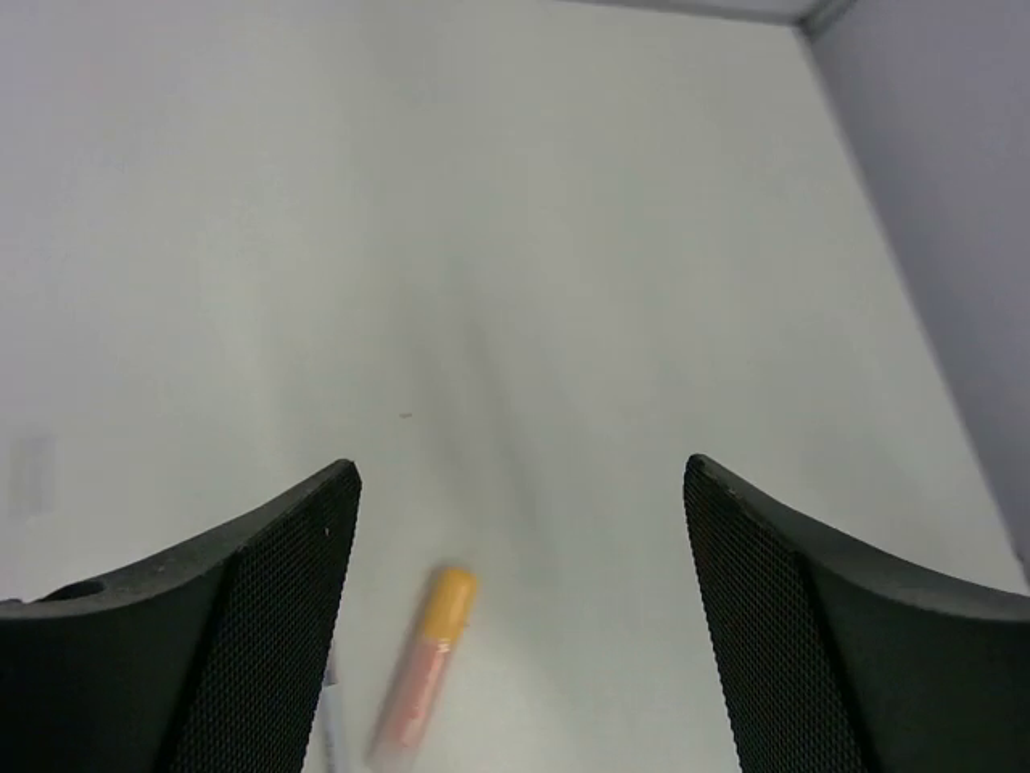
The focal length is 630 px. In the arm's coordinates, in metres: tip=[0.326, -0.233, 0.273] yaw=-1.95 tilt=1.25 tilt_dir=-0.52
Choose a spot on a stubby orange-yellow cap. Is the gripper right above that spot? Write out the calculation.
Stubby orange-yellow cap: at (453, 596)
Going straight down, the gripper lands at: (352, 554)
Offset right in the image ≈ 0.058 m
Offset up in the image ≈ -0.024 m
Image right, in the arm's axes = (cos(yaw), sin(yaw)) = (cos(-1.95), sin(-1.95)) = (-0.370, -0.929)
Image up, in the arm's axes = (-sin(yaw), cos(yaw)) = (0.929, -0.370)
Move = offset right × image right + offset up × image up = 0.058 × (-0.370, -0.929) + (-0.024) × (0.929, -0.370) = (-0.044, -0.045) m
Target = tip + move = (0.326, -0.233) + (-0.044, -0.045) = (0.282, -0.278) m
Distance to move = √((-0.044)² + (-0.045)²) = 0.063 m
Lined up (within 0.02 m)? 0.063 ≥ 0.02, so no
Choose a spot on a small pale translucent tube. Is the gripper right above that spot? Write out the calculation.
Small pale translucent tube: at (409, 707)
Going straight down, the gripper lands at: (352, 554)
Offset right in the image ≈ 0.038 m
Offset up in the image ≈ -0.084 m
Image right, in the arm's axes = (cos(yaw), sin(yaw)) = (cos(-1.95), sin(-1.95)) = (-0.370, -0.929)
Image up, in the arm's axes = (-sin(yaw), cos(yaw)) = (0.929, -0.370)
Move = offset right × image right + offset up × image up = 0.038 × (-0.370, -0.929) + (-0.084) × (0.929, -0.370) = (-0.092, -0.004) m
Target = tip + move = (0.326, -0.233) + (-0.092, -0.004) = (0.234, -0.237) m
Distance to move = √((-0.092)² + (-0.004)²) = 0.092 m
Lined up (within 0.02 m)? 0.092 ≥ 0.02, so no
